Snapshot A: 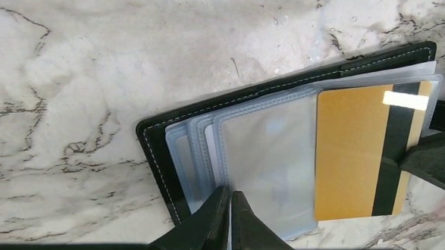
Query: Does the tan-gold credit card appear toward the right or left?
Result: Right.
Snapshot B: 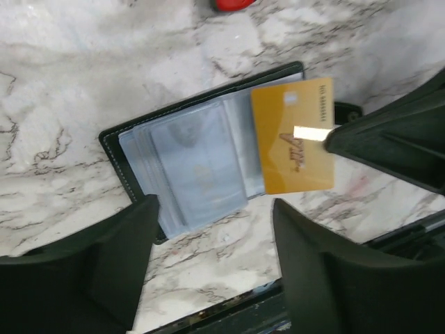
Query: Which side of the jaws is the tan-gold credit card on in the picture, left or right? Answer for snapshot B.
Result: Right.
